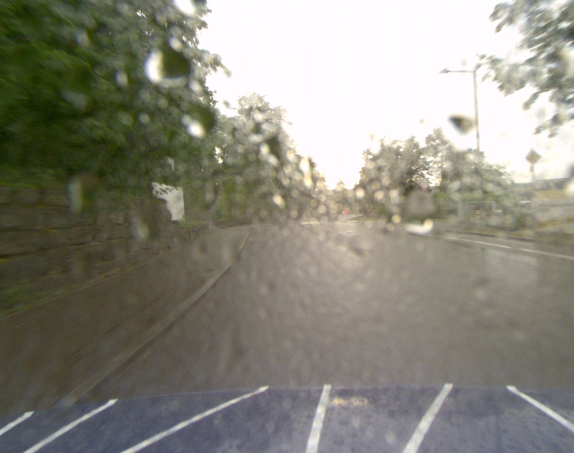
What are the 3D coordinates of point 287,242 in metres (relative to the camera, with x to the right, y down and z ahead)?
(0.14, 0.71, 16.87)

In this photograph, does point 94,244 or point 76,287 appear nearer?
point 76,287

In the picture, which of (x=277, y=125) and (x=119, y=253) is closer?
(x=119, y=253)

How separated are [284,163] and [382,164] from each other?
2057 cm

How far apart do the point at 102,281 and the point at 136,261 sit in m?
2.15

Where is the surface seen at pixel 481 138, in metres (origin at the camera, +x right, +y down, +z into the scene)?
(9.41, -4.26, 16.04)

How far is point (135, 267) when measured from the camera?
10199 mm

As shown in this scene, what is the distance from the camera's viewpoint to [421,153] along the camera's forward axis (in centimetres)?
7051

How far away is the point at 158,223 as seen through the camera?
44.2 ft

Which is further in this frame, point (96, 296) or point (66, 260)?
point (66, 260)

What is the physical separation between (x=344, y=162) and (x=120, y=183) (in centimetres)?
3967

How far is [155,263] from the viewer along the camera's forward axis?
11.3 metres

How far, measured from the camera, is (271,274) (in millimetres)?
9122

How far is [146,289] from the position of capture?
7590 mm

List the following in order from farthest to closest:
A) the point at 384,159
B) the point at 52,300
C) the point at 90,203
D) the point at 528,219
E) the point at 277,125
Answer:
1. the point at 277,125
2. the point at 384,159
3. the point at 528,219
4. the point at 90,203
5. the point at 52,300

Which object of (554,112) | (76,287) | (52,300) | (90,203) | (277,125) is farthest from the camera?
(277,125)

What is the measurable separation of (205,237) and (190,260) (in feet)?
31.2

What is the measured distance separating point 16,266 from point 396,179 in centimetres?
6907

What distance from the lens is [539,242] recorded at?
414 inches

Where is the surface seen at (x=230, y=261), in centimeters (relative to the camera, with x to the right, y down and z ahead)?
(-160, 103, 1108)

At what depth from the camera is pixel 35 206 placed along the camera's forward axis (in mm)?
7639

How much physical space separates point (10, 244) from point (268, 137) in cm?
6861

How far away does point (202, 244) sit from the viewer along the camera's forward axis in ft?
55.0
